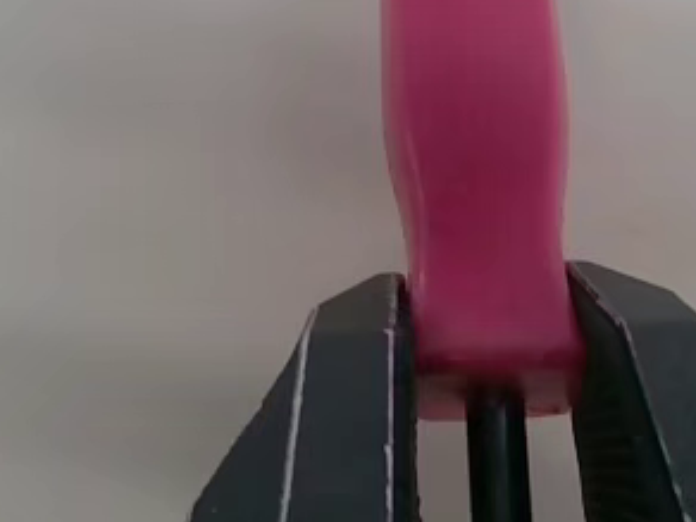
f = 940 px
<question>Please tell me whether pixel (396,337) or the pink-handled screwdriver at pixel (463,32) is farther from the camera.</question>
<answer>the pink-handled screwdriver at pixel (463,32)</answer>
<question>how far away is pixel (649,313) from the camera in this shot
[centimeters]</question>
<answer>roughly 7.9 cm</answer>
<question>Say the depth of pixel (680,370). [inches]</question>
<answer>roughly 2.8 in</answer>
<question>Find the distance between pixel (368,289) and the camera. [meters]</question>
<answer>roughly 0.091 m</answer>
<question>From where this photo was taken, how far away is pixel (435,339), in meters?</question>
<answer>roughly 0.086 m</answer>
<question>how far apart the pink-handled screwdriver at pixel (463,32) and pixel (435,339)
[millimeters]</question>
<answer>roughly 34 mm</answer>
